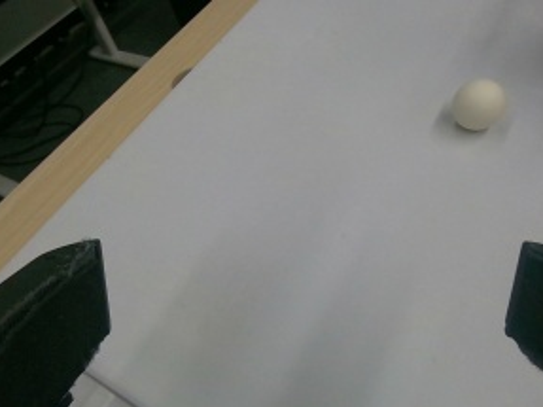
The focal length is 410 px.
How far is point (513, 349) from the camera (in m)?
0.24
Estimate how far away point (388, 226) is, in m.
0.30
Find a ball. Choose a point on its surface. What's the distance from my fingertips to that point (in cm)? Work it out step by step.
Where the fingertips would meet: pixel (307, 250), depth ~ 11.2 cm
Ball: pixel (477, 105), depth ~ 31.4 cm
Forward = object depth - fingertip depth = 31.4 - 11.2 = 20.2 cm
Right of the fingertips ~ 15.1 cm
Down from the fingertips ~ -10.0 cm
Distance = sqrt(forward**2 + right**2 + down**2) = sqrt(20.2**2 + 15.1**2 + (-10.0)**2) = 27.1 cm
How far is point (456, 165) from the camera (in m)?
0.33
